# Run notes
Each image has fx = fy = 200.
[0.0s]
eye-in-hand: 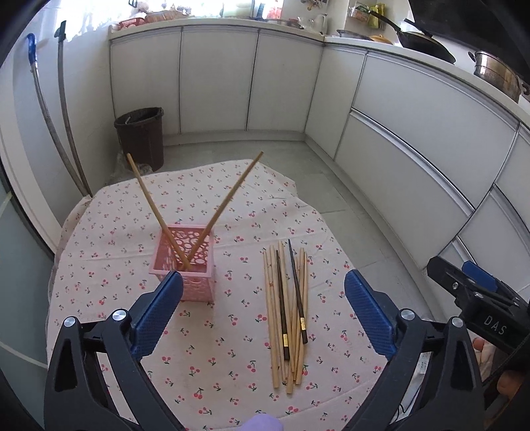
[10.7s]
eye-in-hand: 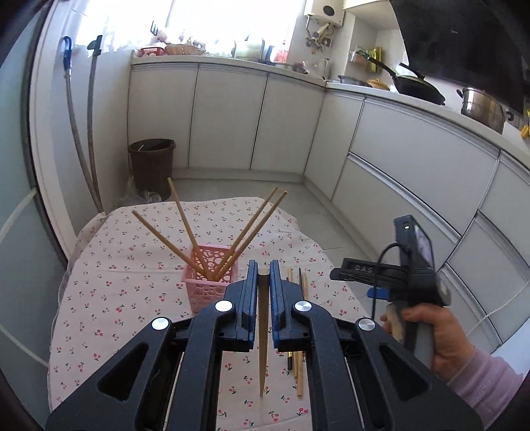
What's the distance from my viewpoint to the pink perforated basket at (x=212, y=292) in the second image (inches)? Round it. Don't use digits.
eleven inches

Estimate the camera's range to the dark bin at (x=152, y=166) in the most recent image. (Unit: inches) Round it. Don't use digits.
thirty-three inches

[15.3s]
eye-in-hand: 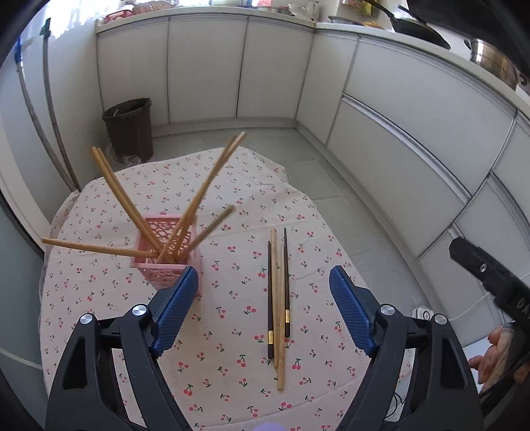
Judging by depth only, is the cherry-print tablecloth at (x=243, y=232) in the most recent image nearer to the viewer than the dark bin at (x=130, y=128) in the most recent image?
yes

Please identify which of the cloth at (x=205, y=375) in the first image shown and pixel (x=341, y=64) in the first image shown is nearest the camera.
the cloth at (x=205, y=375) in the first image shown

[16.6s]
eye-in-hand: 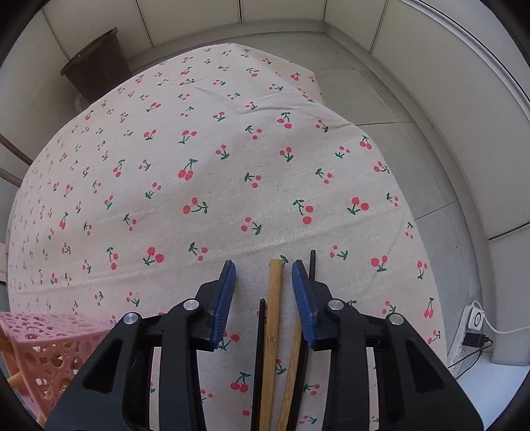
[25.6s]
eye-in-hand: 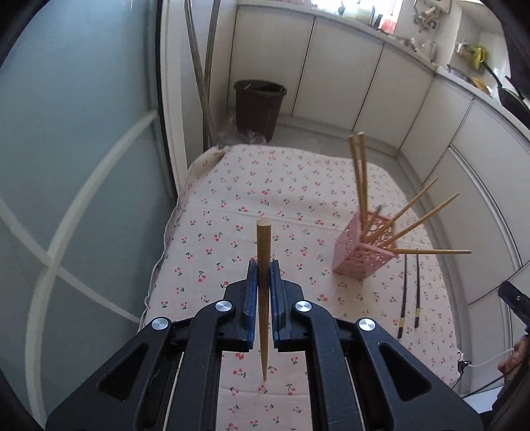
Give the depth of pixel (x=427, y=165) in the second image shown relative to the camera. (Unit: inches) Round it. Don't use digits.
twenty-two inches

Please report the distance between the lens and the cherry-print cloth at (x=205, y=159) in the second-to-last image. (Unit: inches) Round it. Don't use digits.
six inches

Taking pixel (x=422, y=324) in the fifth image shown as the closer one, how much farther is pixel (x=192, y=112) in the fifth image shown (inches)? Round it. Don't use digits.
thirteen inches

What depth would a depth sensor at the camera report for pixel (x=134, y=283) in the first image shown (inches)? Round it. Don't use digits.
eleven inches

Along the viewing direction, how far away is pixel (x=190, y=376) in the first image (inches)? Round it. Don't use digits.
eight inches

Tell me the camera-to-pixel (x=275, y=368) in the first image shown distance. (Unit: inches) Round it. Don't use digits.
nine inches

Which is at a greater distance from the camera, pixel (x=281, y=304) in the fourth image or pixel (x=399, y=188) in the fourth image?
pixel (x=399, y=188) in the fourth image

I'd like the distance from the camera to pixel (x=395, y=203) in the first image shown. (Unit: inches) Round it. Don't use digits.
twenty-eight inches

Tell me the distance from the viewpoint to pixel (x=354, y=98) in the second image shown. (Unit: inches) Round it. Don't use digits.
thirty-five inches

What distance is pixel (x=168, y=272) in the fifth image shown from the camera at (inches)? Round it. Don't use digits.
eleven inches

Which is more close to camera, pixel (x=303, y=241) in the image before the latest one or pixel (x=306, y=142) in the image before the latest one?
pixel (x=303, y=241) in the image before the latest one

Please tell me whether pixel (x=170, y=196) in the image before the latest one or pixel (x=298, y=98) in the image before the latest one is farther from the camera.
pixel (x=298, y=98) in the image before the latest one

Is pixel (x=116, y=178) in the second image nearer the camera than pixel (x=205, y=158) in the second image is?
yes

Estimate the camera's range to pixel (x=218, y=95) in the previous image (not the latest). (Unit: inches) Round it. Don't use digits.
six inches

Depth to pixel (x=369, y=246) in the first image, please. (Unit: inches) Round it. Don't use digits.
thirty inches

